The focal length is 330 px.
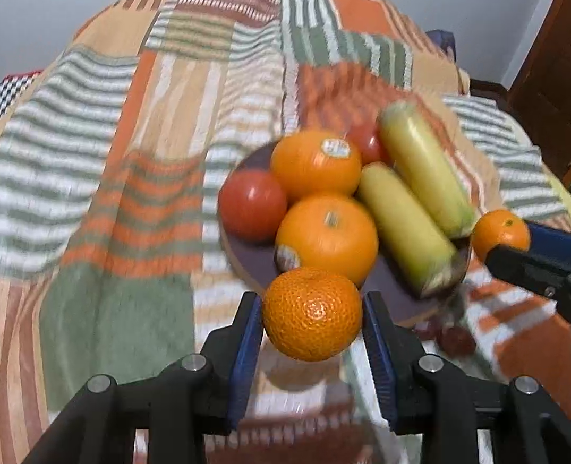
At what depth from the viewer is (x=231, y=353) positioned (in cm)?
8.5

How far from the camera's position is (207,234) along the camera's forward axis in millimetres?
224

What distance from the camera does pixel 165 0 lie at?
1.272 ft

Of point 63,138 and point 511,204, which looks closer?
point 63,138

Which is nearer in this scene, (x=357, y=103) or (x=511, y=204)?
(x=511, y=204)

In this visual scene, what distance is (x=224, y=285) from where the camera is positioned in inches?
8.02

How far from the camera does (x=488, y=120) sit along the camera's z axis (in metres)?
0.371

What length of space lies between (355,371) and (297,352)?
0.291ft

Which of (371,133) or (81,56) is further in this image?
(81,56)

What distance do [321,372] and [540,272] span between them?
5.02 inches

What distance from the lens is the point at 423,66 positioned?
0.453 meters

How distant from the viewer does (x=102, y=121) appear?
0.285 m

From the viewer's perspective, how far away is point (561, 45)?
116.8 cm

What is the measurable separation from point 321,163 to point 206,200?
0.090 meters

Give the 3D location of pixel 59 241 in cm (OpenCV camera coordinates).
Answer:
(-17.9, 0.9, 21.3)

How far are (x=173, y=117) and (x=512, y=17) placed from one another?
6.927ft

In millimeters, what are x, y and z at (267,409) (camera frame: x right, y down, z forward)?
(-11, 97, 160)
